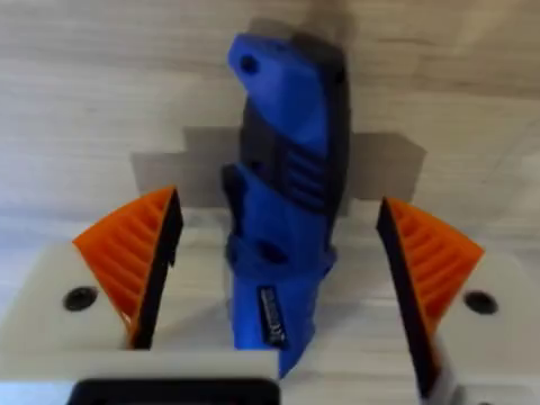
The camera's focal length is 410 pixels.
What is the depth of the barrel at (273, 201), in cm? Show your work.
True span ≈ 5.2 cm
Edges: (228, 199), (340, 206)
Span in pixels = sqrt((340 - 228)^2 + (206 - 199)^2) = 112 px
Depth = focal length * true span / span in pixels = 410 * 5.2 / 112 = 19.0 cm
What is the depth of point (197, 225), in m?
0.237
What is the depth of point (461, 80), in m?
0.184
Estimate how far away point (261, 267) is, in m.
0.196
